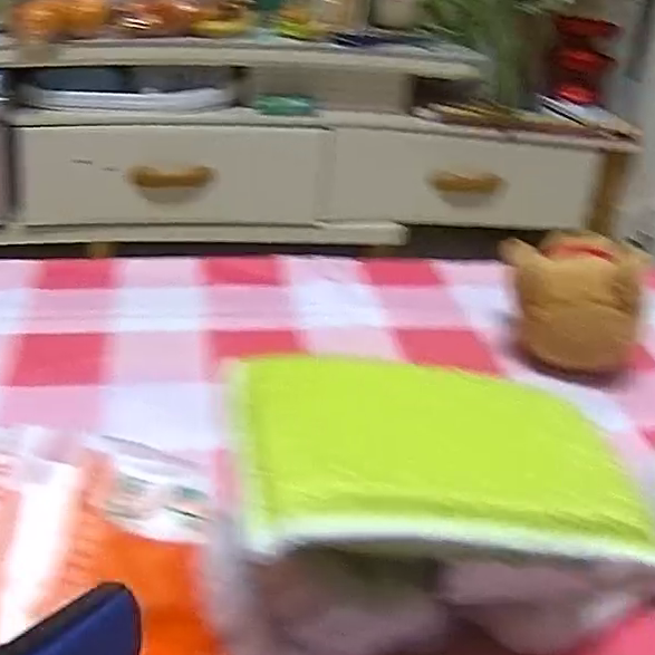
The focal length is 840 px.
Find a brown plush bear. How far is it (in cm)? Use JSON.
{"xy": [575, 307], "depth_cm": 42.0}
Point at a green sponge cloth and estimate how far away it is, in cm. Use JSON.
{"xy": [430, 461], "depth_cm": 21.1}
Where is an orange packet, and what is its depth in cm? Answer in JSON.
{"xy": [16, 528], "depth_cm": 19.6}
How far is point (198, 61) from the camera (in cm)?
118.8
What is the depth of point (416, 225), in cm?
147.3
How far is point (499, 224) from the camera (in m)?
1.480
